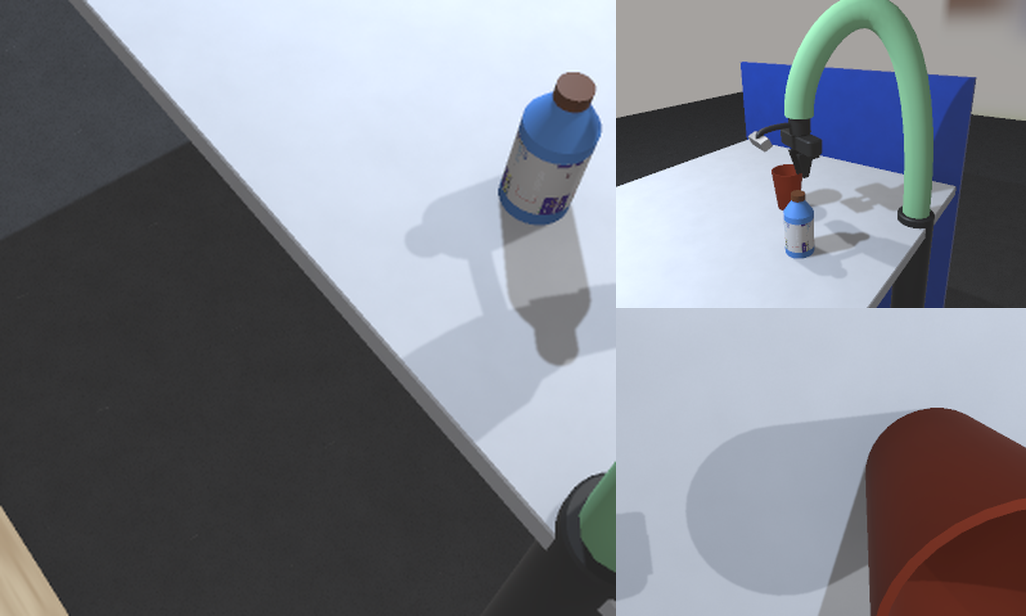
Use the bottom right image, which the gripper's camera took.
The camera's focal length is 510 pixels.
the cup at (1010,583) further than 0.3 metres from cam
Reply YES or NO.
NO

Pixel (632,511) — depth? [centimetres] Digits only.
23.0

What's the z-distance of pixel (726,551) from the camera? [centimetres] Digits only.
24.1

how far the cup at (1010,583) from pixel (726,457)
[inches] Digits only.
5.0

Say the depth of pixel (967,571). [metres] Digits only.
0.207

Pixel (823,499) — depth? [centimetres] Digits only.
23.3

